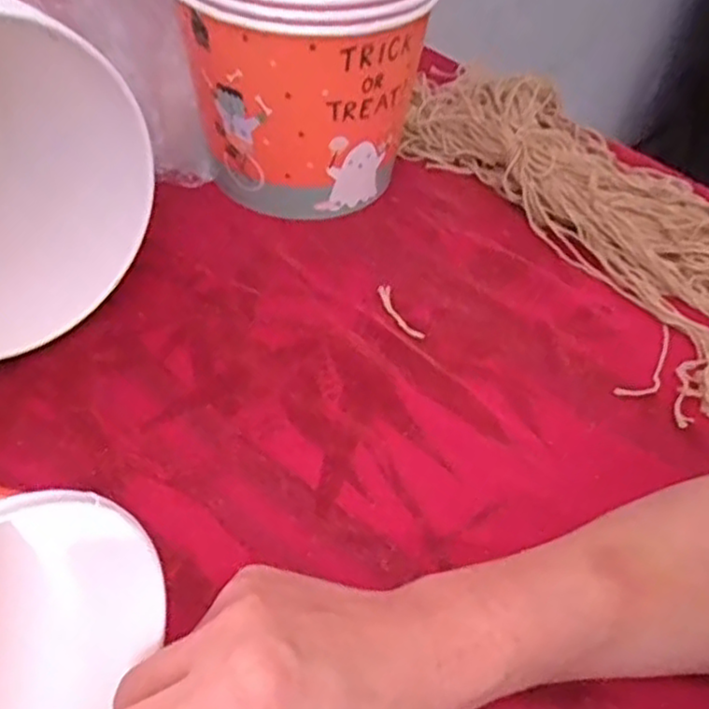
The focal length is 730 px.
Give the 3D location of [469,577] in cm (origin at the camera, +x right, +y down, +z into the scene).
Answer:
(4.5, 8.8, 28.2)

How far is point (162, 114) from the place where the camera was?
0.49m

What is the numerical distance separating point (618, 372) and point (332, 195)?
0.699 feet

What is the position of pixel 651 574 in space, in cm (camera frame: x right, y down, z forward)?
(11.4, 8.4, 27.3)

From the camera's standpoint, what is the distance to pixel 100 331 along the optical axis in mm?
408

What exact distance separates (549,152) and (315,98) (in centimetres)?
17.6

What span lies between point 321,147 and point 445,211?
0.340 feet

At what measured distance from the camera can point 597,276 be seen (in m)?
0.47

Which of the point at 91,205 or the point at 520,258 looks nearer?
the point at 91,205

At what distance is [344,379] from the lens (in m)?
0.40

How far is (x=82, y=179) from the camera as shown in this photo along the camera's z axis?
386 mm

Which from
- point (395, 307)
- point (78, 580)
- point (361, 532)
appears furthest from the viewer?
point (395, 307)

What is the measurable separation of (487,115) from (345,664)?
41.1 cm

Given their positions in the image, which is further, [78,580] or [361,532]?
[361,532]

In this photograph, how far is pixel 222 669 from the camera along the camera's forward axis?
0.22 meters

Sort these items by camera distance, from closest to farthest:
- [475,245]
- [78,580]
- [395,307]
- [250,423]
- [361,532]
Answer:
1. [78,580]
2. [361,532]
3. [250,423]
4. [395,307]
5. [475,245]

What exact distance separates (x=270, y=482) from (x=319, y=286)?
5.50 inches

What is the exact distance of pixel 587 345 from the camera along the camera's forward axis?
429 mm

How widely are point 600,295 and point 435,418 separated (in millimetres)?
150

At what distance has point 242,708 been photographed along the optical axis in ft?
0.71

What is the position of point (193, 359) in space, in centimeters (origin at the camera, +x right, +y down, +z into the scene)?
(-8.9, 0.3, 40.3)

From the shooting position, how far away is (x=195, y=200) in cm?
49.3

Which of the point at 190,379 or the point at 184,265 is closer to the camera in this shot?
the point at 190,379
